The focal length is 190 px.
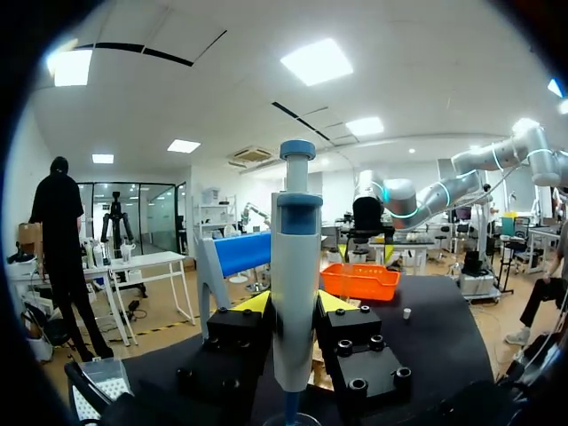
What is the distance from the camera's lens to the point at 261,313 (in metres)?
0.076

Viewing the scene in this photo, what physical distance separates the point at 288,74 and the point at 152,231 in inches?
210.66

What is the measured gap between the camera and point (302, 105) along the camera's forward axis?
2291 mm

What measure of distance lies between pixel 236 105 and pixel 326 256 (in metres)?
3.832

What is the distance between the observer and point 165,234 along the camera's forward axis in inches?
189.69

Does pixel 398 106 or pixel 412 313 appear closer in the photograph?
pixel 412 313

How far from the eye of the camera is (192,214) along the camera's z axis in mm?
4418

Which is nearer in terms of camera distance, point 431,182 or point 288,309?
point 288,309

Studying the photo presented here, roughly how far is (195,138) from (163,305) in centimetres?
289.2

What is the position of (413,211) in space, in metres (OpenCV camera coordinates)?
(0.380, -0.033, 0.505)

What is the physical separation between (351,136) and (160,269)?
5138mm

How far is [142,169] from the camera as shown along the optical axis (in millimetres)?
3889

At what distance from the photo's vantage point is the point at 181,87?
1485 mm

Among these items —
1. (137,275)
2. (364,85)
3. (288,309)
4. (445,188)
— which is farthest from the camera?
(137,275)

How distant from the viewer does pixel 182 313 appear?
1696 mm

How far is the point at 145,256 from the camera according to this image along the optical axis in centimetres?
151.9

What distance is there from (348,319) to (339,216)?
5.843 meters

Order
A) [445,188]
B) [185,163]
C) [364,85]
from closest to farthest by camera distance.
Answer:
[445,188]
[364,85]
[185,163]

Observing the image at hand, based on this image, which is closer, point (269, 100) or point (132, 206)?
point (269, 100)

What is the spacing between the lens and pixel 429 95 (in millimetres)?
1584

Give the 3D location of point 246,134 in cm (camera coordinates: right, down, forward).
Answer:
(-85.5, -162.8, 316.1)

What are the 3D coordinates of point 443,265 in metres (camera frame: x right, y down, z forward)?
(2.950, 0.856, 2.738)

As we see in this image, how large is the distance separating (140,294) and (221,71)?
126.88 inches
